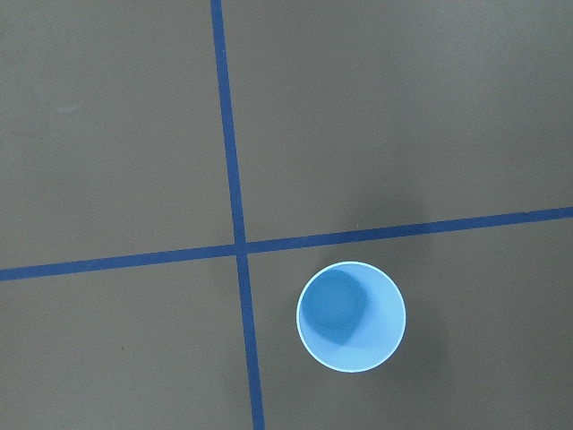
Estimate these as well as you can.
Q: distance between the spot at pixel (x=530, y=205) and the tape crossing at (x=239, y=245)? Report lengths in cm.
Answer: The distance is about 27.7 centimetres.
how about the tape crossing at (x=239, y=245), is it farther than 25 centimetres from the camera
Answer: Yes
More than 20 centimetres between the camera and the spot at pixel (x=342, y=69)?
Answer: Yes
